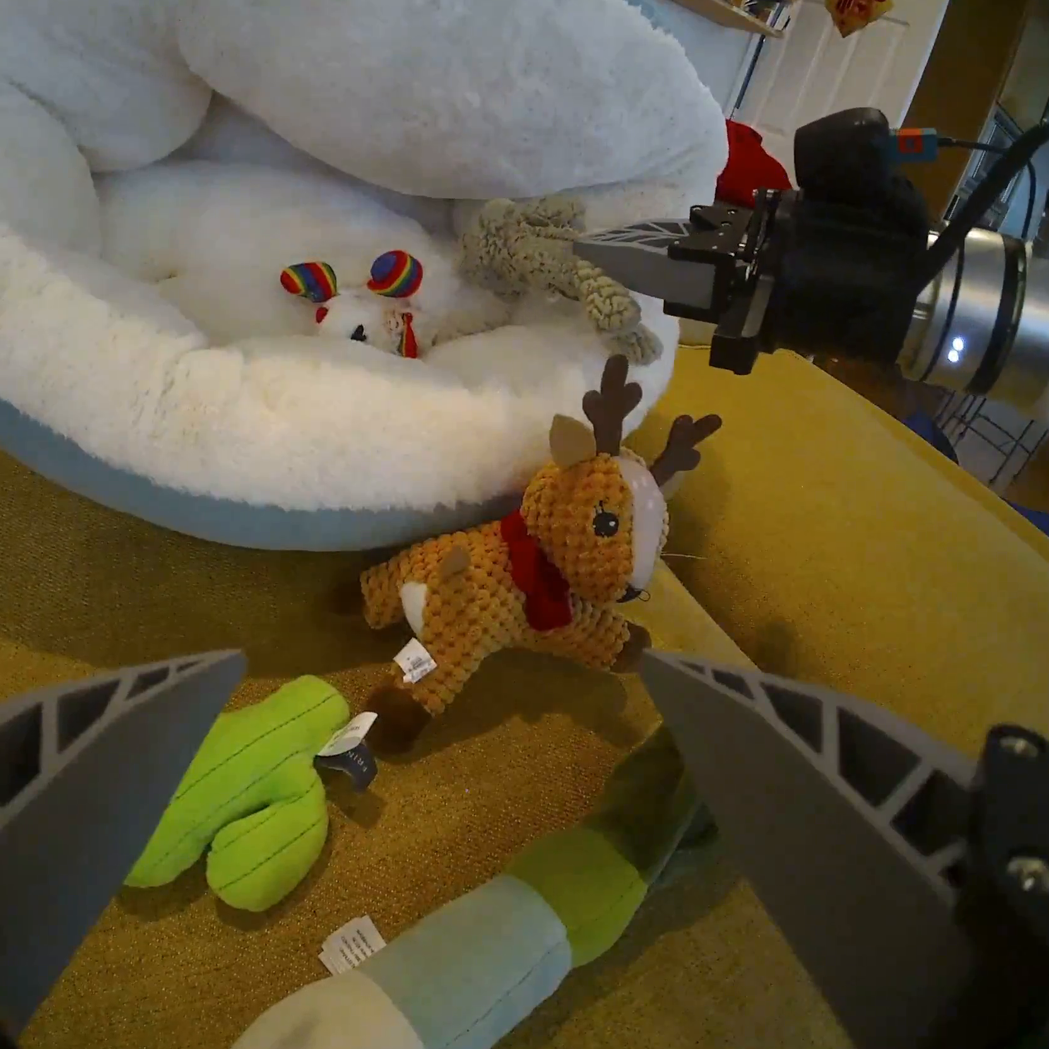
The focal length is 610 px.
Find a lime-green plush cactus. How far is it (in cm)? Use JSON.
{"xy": [248, 801], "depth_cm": 21.0}
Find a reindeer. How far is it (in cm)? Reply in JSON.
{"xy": [539, 580], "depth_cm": 27.9}
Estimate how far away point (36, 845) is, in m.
0.062
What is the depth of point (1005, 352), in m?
0.218
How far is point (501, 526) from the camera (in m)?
0.296
